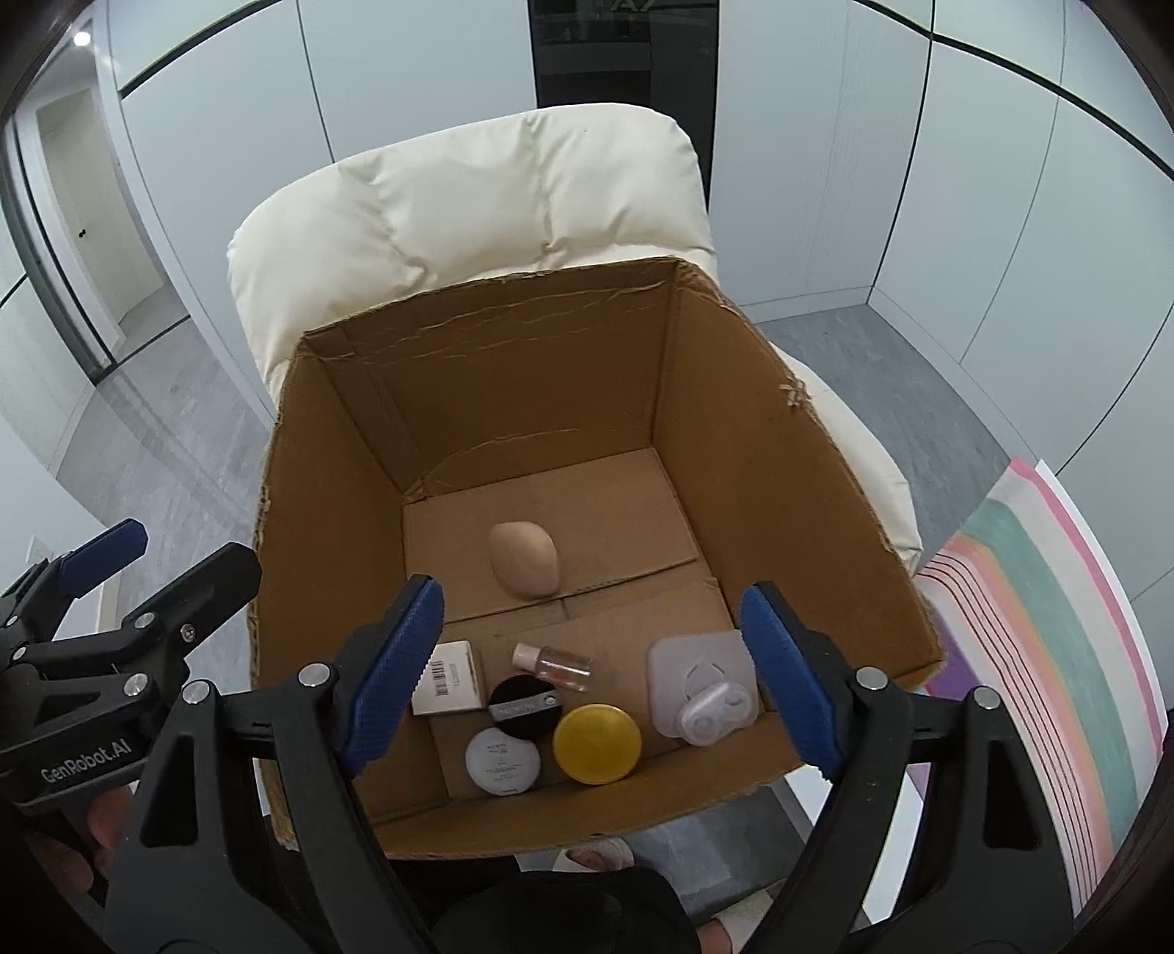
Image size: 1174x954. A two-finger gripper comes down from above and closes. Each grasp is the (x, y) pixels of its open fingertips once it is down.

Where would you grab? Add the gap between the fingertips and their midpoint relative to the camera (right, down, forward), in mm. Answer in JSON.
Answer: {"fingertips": [[502, 594], [542, 514]], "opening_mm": 77, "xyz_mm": [-52, 73, 359]}

